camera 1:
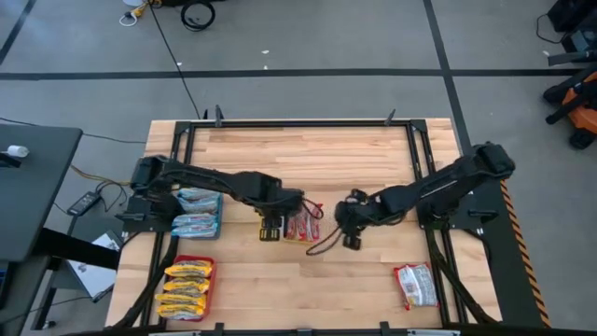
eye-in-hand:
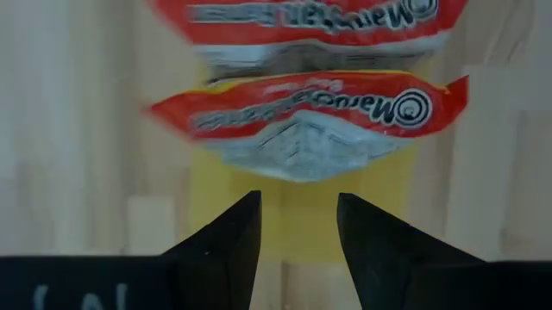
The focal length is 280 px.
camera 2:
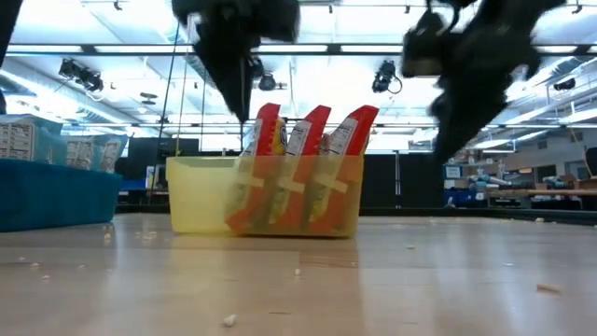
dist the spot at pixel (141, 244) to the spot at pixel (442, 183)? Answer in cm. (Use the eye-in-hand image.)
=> The distance is about 25.8 centimeters.
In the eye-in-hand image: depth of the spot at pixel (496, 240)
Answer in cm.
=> Its depth is about 23.0 centimeters.
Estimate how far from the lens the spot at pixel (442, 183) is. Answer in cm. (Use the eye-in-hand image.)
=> Close to 22.3 centimeters.
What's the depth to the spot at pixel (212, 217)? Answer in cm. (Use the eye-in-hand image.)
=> Approximately 23.4 centimeters.
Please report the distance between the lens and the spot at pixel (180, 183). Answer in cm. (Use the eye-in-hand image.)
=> Depth: 23.0 centimeters.
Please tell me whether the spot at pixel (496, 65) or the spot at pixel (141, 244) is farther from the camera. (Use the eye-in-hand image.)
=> Looks like the spot at pixel (141, 244).
